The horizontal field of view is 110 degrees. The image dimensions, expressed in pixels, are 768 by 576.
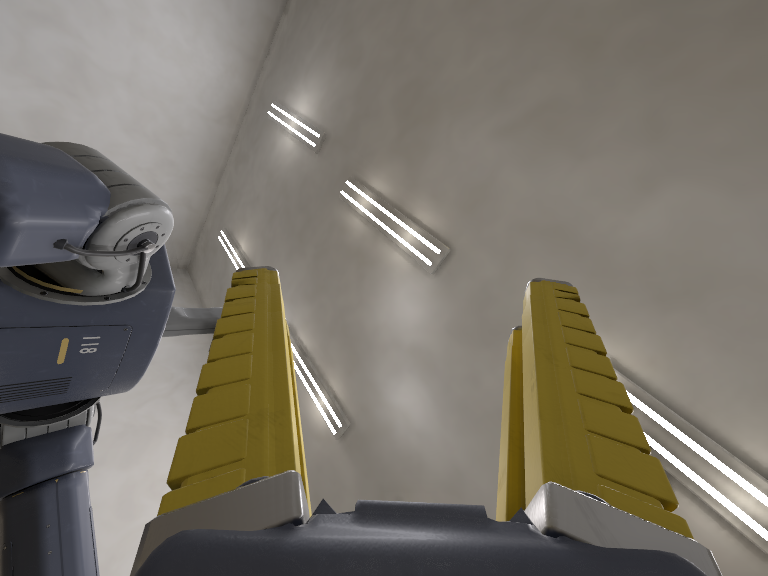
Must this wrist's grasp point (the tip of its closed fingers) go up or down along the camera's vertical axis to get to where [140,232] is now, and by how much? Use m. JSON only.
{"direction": "up", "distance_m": 0.075}

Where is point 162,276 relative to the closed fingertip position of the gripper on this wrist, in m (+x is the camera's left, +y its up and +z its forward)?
(0.351, 0.028, 0.271)

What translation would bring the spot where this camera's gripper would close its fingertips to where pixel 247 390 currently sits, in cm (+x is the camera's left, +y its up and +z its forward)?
(4.4, -1.6, -7.6)

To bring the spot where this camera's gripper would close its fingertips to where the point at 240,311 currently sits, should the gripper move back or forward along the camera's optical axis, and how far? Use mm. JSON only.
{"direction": "back", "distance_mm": 47}

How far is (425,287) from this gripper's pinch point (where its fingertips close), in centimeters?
186.3

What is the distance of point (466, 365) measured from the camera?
5.794ft

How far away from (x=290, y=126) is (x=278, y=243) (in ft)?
4.453

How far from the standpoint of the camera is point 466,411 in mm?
1743

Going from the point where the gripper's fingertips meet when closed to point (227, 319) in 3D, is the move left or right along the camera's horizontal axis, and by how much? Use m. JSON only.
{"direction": "left", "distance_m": 0.064}

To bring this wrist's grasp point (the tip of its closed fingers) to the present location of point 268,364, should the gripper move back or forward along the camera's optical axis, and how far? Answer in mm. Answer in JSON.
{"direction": "back", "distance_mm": 67}

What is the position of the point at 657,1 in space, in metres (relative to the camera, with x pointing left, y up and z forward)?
(-1.364, 1.429, 1.347)

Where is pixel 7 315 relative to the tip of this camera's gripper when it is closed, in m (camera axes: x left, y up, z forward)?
(0.436, -0.021, 0.160)

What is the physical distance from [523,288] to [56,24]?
4798 mm

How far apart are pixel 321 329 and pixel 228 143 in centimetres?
338.1

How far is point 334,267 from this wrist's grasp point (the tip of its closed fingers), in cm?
247.9

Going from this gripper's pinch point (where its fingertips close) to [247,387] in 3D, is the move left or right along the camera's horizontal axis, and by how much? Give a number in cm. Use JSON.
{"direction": "left", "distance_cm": 4.5}

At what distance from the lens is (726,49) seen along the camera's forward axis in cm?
119.8

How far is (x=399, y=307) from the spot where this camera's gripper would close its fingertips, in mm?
1967

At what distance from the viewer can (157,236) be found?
1.127 ft

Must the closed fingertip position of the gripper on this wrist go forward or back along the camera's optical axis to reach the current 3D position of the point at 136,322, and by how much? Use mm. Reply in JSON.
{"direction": "forward", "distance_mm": 254}
